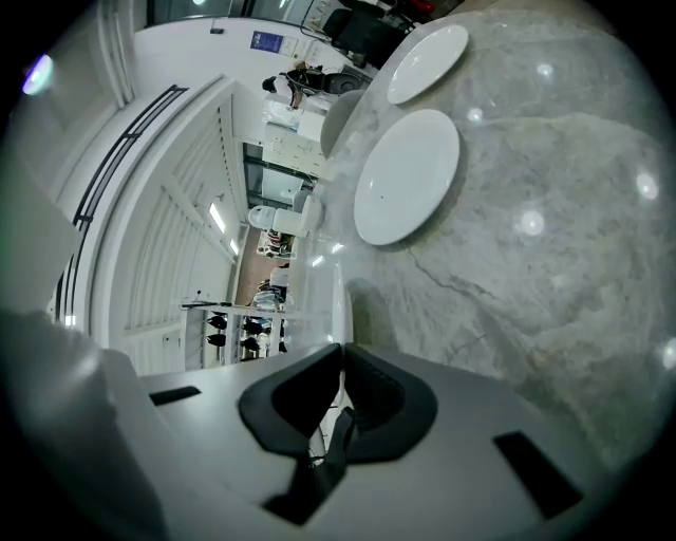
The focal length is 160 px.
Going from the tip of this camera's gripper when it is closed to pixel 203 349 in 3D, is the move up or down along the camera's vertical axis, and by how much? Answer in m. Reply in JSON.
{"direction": "down", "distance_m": 0.899}

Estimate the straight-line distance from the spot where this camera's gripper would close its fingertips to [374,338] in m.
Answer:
0.060

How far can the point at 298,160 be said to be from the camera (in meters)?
2.706

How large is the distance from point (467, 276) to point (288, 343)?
2.358 feet

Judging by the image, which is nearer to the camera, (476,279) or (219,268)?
(476,279)

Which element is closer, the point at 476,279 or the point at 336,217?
the point at 476,279

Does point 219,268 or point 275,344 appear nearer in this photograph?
point 275,344

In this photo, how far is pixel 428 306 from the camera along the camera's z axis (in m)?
0.103

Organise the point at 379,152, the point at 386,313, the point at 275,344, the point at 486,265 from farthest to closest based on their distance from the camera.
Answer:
1. the point at 275,344
2. the point at 379,152
3. the point at 386,313
4. the point at 486,265

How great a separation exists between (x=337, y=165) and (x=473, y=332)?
1.433ft

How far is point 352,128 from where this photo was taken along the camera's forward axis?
33.0 cm

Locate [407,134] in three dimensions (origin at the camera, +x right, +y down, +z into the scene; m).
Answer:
(0.067, -0.137, 0.133)

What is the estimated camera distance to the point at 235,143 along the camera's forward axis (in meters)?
2.527

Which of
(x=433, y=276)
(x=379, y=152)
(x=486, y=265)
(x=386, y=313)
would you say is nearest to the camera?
(x=486, y=265)

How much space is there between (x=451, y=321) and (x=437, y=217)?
7.4cm

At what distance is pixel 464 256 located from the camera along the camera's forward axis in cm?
8.5

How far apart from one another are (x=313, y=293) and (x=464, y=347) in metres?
0.335

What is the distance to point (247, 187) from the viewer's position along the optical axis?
4.207 metres

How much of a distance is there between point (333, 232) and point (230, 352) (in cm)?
141.9

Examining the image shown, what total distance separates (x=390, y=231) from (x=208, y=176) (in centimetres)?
395.4

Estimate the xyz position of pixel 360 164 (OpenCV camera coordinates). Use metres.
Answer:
(0.029, -0.174, 0.246)

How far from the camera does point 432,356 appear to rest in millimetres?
91

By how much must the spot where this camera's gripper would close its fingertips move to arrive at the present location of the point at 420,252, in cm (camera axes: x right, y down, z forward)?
(6.7, -6.4, 1.0)

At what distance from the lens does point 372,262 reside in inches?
6.86

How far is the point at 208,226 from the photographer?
109.73 inches

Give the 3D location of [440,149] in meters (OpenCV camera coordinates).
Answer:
(0.076, -0.091, 0.097)

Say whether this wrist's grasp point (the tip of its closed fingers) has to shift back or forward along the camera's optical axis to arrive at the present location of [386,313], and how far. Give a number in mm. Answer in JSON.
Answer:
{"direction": "forward", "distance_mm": 34}
